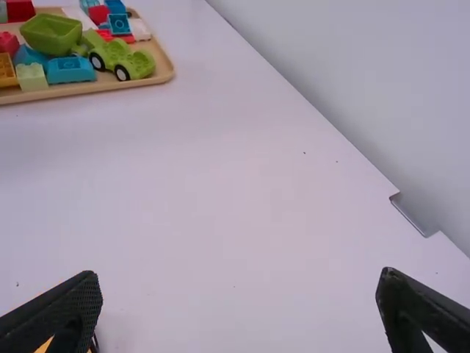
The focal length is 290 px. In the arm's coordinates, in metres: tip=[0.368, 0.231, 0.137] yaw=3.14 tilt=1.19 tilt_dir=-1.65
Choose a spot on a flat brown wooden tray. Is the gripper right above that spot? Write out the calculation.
Flat brown wooden tray: at (163, 72)
Spot straight below the gripper: below the picture
Offset right in the picture ~ -0.094 m
Offset up in the picture ~ 0.408 m
Picture right, in the arm's axes = (cos(yaw), sin(yaw)) = (cos(3.14), sin(3.14)) = (-1.000, 0.002)
Picture up, in the arm's axes = (-sin(yaw), cos(yaw)) = (-0.002, -1.000)
Move = offset right * picture right + offset up * picture up = -0.094 * (-1.000, 0.002) + 0.408 * (-0.002, -1.000) = (0.093, -0.408) m
New position = tip + move = (0.368, 0.231) + (0.093, -0.408) = (0.461, -0.177) m
Distance to move = sqrt(0.093**2 + (-0.408)**2) = 0.418 m
Lined up (within 0.02 m)? 0.418 >= 0.02, so no
